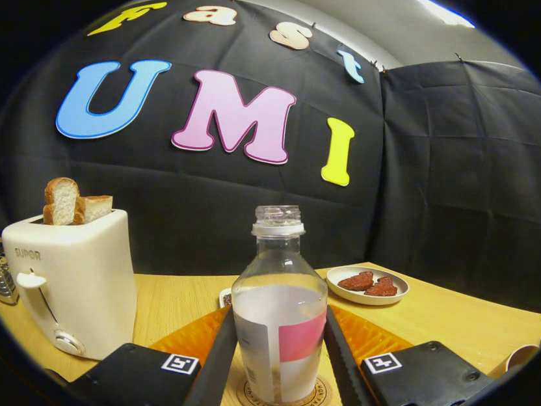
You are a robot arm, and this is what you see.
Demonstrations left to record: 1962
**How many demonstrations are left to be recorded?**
There are 1962 demonstrations left to be recorded.

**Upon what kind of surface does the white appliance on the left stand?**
It stands on a light wooden tabletop.

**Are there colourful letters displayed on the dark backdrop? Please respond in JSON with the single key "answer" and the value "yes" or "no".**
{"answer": "yes"}

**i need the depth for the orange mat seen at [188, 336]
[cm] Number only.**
9.1

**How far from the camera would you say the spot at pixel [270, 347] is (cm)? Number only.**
9.6

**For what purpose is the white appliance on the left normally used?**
Toasting bread

